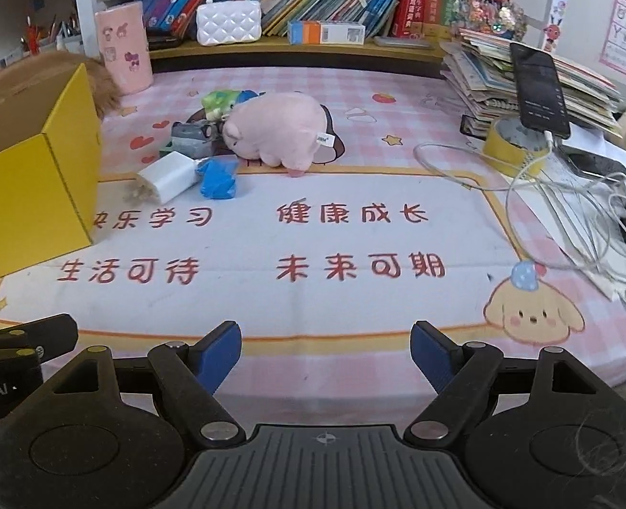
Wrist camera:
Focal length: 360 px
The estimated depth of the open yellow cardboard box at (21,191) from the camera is 21 centimeters.
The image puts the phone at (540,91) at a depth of 36 centimeters.
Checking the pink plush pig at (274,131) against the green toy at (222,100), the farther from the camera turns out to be the green toy.
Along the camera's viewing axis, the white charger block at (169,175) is 31 centimeters out.
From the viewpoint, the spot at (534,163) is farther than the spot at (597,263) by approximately 8 centimeters.
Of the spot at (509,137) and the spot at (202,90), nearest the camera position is the spot at (509,137).
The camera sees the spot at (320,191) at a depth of 34 centimeters.
